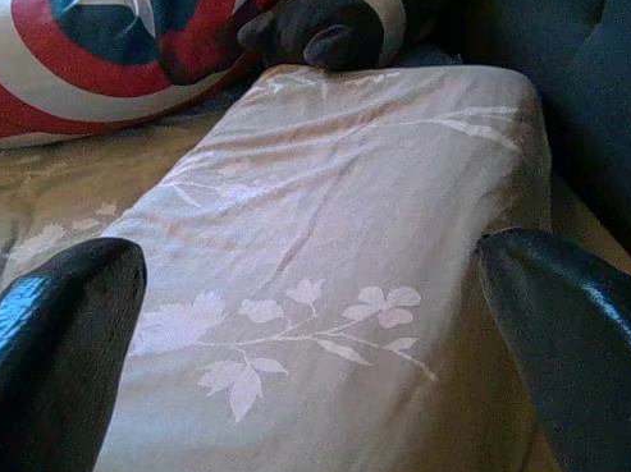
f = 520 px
I need to know which of the surface at (x=136, y=449) and the pillow at (x=332, y=262) is farther from the camera. Reply in plain English.
I'd go with the pillow at (x=332, y=262).
What distance is the surface at (x=407, y=439) from the camera at? (in m) Reply in plain English.
I'd say 0.25 metres.
Estimate how far from the lens the surface at (x=536, y=21) is. (in m) Reply in plain English.
0.57 metres from the camera.
Where along the depth axis is the surface at (x=237, y=140), counting from the camera? (in m) Reply in plain English.
Maybe 0.53 metres.
How much distance separates the camera from the surface at (x=506, y=422)? (in m) Reply in plain English.
It's roughly 0.33 metres from the lens.
Estimate the camera's range to the surface at (x=382, y=362). (in m) Reply in plain English.
0.28 metres or so.
